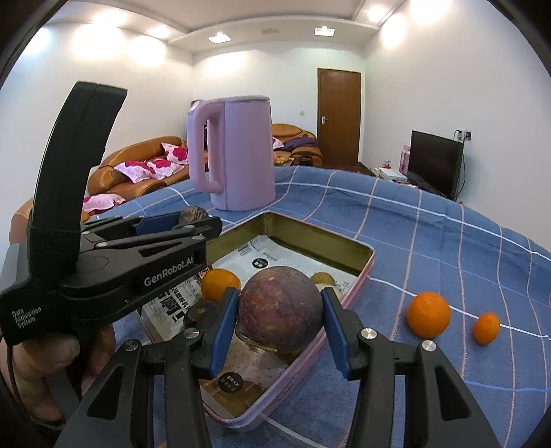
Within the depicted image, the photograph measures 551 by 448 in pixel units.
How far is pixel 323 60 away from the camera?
296.7 cm

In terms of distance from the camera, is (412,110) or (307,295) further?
(412,110)

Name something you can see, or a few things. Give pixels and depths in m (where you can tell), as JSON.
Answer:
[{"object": "tray", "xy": [364, 257]}, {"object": "large purple-brown round fruit", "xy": [280, 305], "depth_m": 0.094}]

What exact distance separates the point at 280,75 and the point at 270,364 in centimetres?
446.0

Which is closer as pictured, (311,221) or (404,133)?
(311,221)

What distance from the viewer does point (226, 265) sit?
0.240m

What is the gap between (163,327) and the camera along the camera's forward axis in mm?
164

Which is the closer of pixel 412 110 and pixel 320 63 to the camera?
pixel 412 110

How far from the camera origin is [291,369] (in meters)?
0.101

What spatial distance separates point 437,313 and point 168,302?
25.5 centimetres

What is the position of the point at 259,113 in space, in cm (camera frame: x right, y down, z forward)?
(-3.2, -21.3, 32.1)

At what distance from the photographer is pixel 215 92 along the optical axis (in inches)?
136.24

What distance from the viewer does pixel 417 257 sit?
0.826 feet

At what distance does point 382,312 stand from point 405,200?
8.78 inches

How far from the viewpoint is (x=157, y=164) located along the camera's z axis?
6.890ft

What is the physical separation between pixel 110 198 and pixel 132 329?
1.444 m

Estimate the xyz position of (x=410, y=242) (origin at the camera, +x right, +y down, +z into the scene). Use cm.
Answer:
(20.5, 0.8, 28.0)

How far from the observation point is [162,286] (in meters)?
0.083
